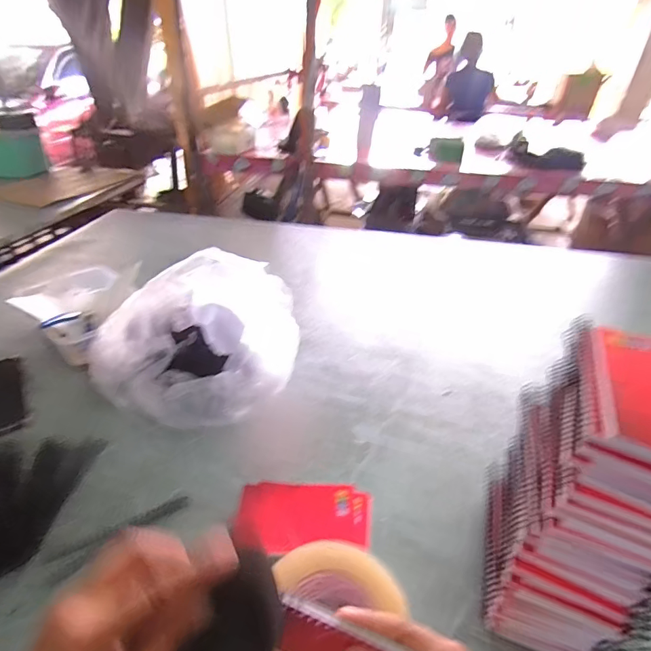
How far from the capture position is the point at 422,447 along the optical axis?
0.570 meters

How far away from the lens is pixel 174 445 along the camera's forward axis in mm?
563

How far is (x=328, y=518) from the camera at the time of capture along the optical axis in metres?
0.458

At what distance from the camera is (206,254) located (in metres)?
0.596

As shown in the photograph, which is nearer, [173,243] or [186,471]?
[186,471]

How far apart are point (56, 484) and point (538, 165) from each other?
7.499 feet

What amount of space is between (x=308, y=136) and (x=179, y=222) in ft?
3.231

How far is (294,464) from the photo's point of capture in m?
0.538

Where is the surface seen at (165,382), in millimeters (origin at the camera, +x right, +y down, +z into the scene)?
(-236, 84, 617)

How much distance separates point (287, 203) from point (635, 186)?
5.356 ft

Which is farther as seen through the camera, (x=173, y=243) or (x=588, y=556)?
(x=173, y=243)

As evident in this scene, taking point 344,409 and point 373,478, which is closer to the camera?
point 373,478

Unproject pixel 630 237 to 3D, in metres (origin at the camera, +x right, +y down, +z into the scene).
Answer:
(1.632, -0.469, 2.235)

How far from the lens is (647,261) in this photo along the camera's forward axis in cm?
115.9

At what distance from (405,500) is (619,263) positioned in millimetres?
1096

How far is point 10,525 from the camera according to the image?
1.535 feet

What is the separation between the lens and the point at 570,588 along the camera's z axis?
1.037 feet

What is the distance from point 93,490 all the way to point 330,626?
0.353 metres

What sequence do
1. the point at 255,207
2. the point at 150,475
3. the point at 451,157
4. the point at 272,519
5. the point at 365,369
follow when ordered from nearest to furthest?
1. the point at 272,519
2. the point at 150,475
3. the point at 365,369
4. the point at 255,207
5. the point at 451,157

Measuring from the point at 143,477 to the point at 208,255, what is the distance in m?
0.302

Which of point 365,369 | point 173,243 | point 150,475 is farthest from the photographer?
point 173,243

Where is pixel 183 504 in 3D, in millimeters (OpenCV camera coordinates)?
(-166, 209, 488)

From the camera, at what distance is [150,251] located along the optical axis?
1.046 m
